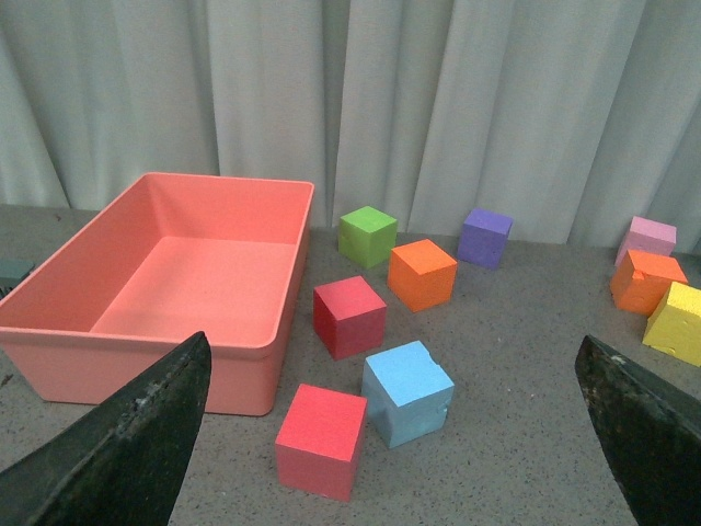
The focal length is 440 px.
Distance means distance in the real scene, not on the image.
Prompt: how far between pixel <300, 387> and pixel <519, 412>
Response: 22.1 cm.

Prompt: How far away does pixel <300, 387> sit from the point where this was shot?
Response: 36.4 cm.

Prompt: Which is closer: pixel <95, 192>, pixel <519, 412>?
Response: Pixel <519, 412>.

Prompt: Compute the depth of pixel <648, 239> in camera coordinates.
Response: 62.6 cm.

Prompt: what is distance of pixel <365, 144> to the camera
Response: 63.8 cm.

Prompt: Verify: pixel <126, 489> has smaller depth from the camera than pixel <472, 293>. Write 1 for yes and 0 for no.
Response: 1

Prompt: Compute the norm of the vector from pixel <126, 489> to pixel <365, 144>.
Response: 61.2 cm.

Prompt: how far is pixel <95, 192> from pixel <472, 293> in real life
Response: 62.7 cm.

